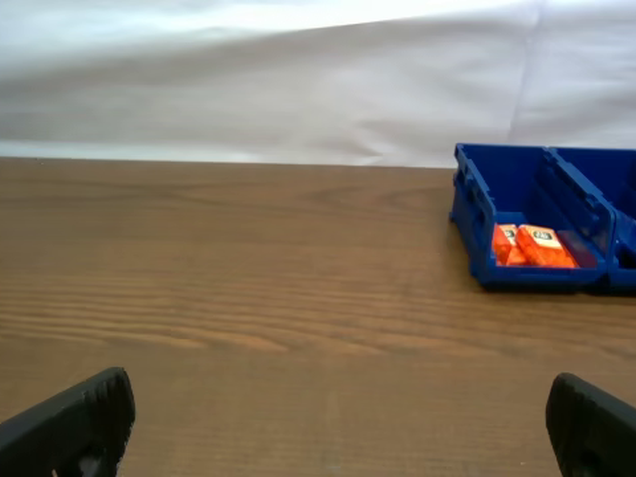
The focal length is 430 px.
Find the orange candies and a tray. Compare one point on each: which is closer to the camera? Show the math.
Orange candies: pixel (526, 245), depth ≈ 38.4 cm
Tray: pixel (539, 179), depth ≈ 45.6 cm
Comparison: 38.4 < 45.6
Answer: orange candies
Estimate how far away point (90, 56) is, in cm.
54.6
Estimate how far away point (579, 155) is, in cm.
46.4
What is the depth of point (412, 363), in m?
0.310
